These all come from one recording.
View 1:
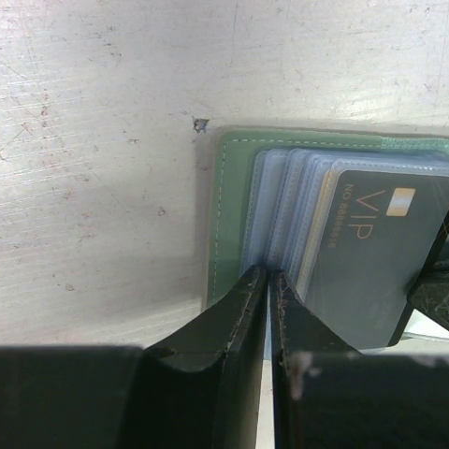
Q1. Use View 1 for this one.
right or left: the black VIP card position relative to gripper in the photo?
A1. right

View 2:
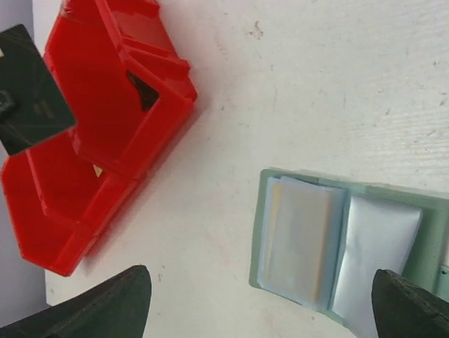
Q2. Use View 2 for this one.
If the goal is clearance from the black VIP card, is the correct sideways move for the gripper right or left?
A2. right

